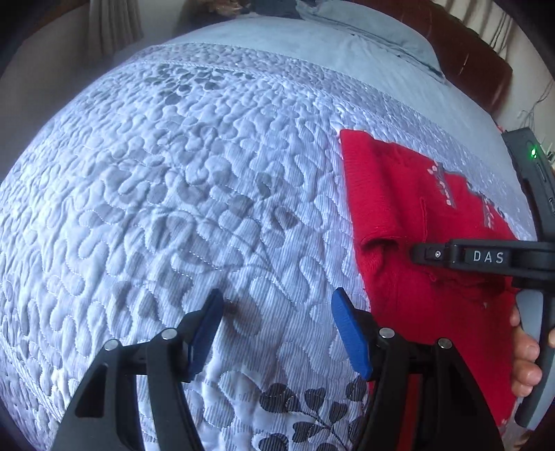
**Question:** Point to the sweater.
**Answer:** (409, 215)

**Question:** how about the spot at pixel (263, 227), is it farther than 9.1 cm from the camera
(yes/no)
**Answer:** yes

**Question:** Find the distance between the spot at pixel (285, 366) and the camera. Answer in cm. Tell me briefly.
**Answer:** Its depth is about 11.7 cm.

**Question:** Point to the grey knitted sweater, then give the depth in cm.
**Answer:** No grey knitted sweater in view, so I can't say.

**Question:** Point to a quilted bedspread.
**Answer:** (173, 194)

